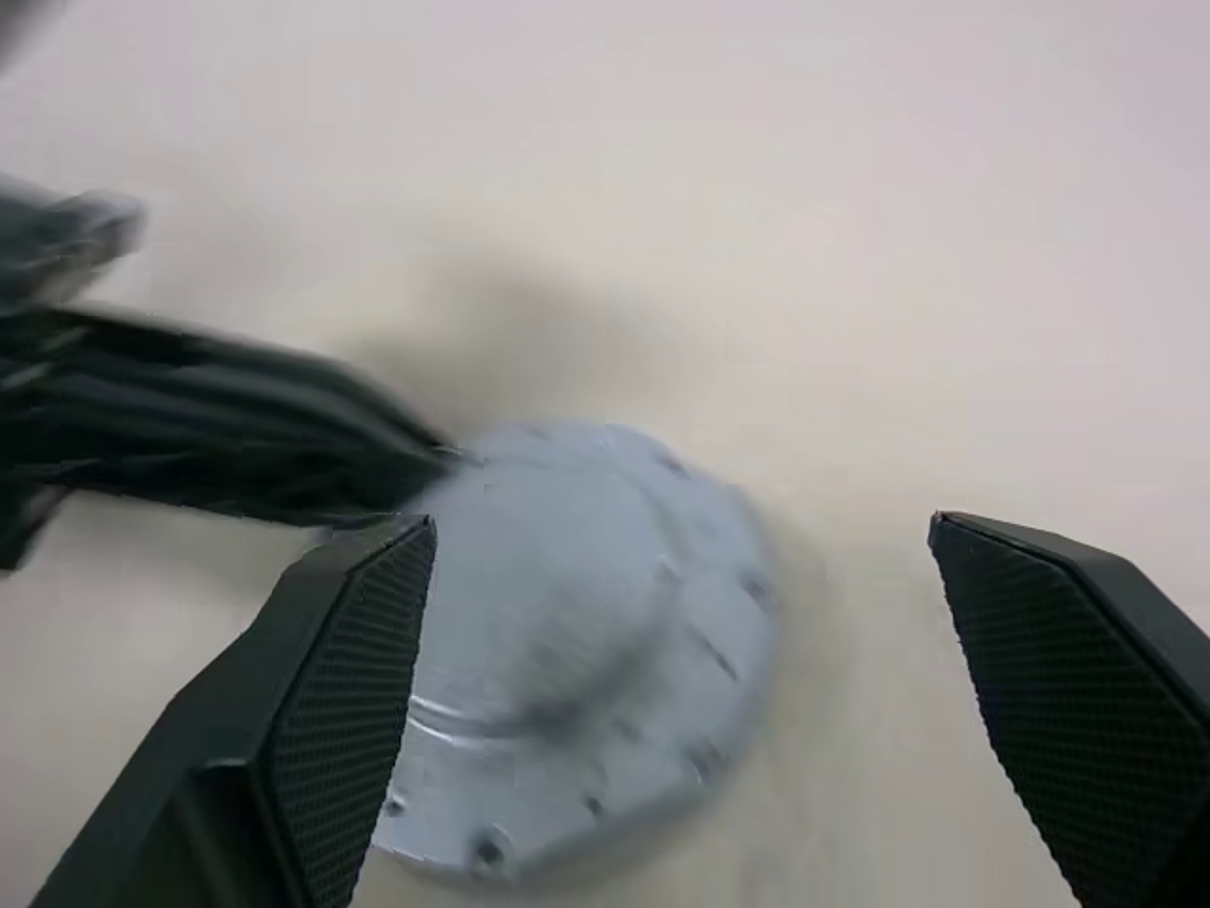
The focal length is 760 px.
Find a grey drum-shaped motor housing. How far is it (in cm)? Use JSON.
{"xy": [594, 666], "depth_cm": 12.5}
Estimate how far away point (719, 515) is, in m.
0.148
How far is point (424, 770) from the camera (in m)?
0.123
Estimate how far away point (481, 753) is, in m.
0.124
